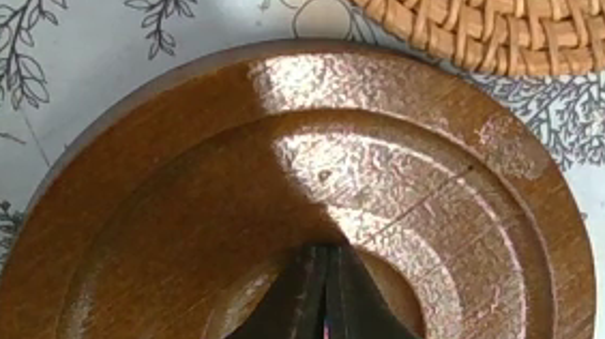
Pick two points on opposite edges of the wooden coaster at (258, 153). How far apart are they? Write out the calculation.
True size ~ 9.7 cm
Edge pixels: (22, 228), (584, 228)
Size in the image = 584 - 22 = 562 px
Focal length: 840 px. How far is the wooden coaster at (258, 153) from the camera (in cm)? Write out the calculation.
Depth = focal length * true size / size in the image = 840 * 9.7 / 562 = 14.5 cm
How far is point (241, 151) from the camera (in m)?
0.138
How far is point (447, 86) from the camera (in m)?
0.139
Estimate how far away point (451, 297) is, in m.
0.154
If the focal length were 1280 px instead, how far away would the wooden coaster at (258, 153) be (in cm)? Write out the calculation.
Depth = focal length * true size / size in the image = 1280 * 9.7 / 562 = 22.1 cm
